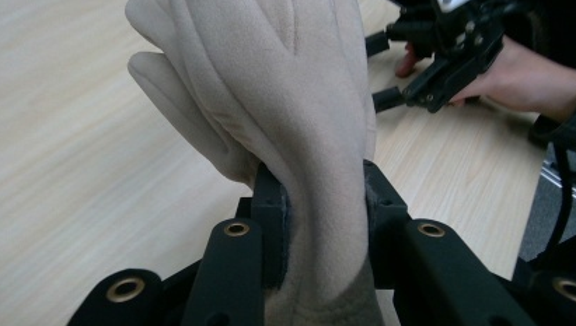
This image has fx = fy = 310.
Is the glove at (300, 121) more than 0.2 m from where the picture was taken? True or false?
false
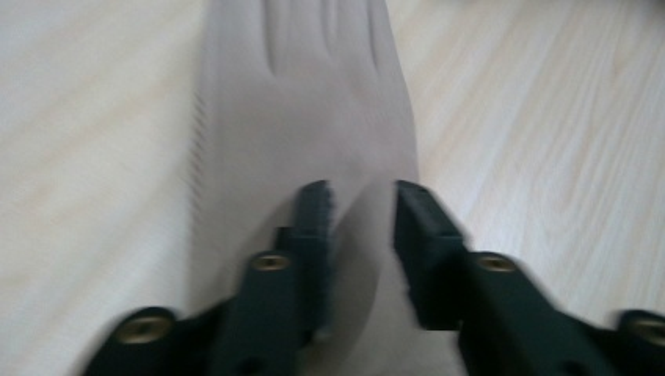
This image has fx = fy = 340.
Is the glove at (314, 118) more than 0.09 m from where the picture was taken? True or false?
true
